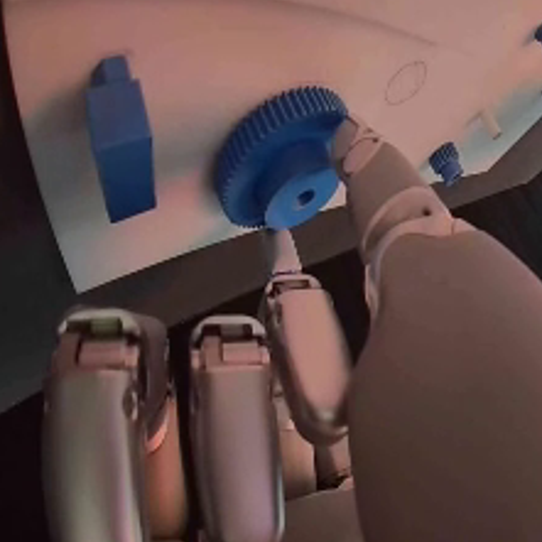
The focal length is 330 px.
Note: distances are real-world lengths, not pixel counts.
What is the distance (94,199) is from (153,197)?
0.140ft

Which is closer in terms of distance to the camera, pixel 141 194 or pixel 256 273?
pixel 141 194

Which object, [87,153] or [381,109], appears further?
[381,109]

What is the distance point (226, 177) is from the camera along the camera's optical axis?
120 millimetres

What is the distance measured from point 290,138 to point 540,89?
22.9 cm

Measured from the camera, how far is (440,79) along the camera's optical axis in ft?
0.454

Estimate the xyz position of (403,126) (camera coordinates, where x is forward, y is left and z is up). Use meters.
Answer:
(0.162, -0.068, 0.064)

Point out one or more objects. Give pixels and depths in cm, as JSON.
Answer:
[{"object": "small block", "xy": [118, 136], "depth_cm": 6.5}]

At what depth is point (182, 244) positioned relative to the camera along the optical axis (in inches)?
6.24

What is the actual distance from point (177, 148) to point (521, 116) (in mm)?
277

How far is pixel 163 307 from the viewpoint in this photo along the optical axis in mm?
209

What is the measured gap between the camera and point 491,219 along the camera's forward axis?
0.928 metres

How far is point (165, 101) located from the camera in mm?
93

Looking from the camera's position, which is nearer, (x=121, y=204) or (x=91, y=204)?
(x=121, y=204)

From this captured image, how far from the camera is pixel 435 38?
0.331 feet

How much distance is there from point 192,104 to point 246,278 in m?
0.156

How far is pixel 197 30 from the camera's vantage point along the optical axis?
0.079 m

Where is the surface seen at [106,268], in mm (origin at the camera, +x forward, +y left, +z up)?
(143, 74, 2)
